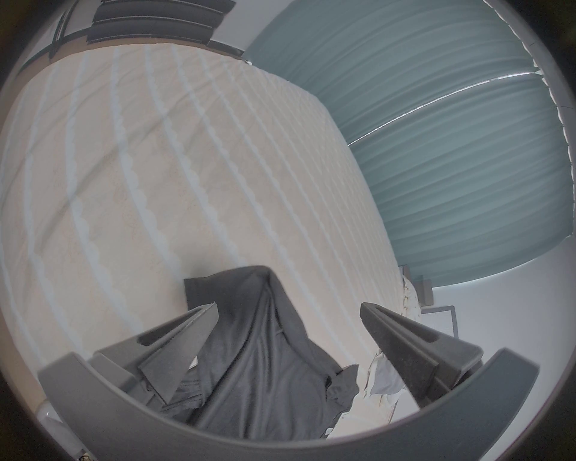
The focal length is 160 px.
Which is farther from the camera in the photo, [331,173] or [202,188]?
[331,173]

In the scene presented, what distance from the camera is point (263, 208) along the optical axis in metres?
0.271

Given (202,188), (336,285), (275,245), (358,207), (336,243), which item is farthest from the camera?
(358,207)

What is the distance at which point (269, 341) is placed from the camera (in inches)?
7.50

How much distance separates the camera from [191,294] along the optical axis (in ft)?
0.495

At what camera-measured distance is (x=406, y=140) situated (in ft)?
3.029

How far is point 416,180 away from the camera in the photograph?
3.331 feet

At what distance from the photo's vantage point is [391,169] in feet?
3.610

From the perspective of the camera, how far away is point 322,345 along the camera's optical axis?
0.279m

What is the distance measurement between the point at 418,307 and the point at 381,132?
150.9 centimetres

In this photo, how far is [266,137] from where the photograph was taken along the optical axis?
1.102ft

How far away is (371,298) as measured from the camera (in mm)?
521

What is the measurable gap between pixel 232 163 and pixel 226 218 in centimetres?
10.2

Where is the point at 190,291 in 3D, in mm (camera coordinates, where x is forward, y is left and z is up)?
(152, 109, -69)

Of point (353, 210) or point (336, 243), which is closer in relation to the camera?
point (336, 243)

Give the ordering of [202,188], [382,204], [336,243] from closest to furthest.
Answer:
[202,188], [336,243], [382,204]

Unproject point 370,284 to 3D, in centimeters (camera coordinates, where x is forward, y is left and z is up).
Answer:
(54.2, -32.1, -21.2)

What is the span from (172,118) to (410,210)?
5.213ft

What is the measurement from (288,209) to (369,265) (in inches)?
18.41

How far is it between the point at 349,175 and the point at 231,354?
802 millimetres

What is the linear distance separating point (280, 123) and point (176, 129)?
30.6 centimetres

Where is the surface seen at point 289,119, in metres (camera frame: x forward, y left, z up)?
(0.452, -0.006, 0.371)

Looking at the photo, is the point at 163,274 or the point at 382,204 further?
the point at 382,204
